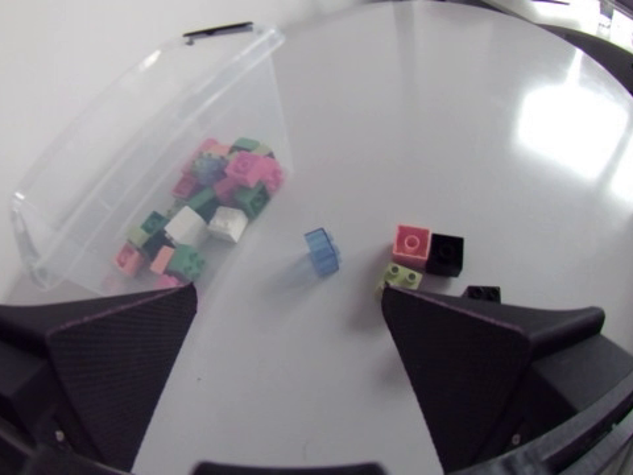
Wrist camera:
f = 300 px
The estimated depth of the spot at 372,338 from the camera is 24.4 cm.
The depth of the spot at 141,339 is 6.3 cm.
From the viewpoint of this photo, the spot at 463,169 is 31.5 cm away.
